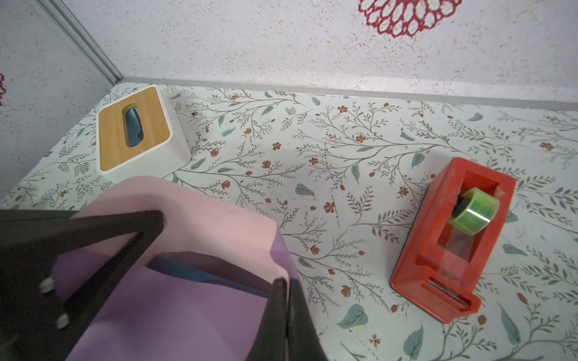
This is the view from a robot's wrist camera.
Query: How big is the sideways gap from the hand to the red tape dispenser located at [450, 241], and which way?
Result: Estimate: 156 mm to the right.
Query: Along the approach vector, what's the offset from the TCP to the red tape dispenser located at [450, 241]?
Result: Still 86 mm.
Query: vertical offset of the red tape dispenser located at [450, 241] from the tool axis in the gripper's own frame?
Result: Shift 50 mm down.
